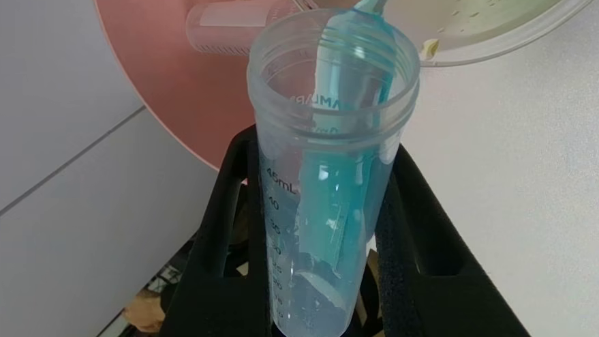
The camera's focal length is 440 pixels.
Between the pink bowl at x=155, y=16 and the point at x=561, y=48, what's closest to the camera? point at x=561, y=48
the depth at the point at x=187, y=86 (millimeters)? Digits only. 263
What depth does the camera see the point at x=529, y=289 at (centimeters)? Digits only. 29.2
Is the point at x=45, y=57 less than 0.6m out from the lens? Yes
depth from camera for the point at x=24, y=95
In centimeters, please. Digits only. 28.6
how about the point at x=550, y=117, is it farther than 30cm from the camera No
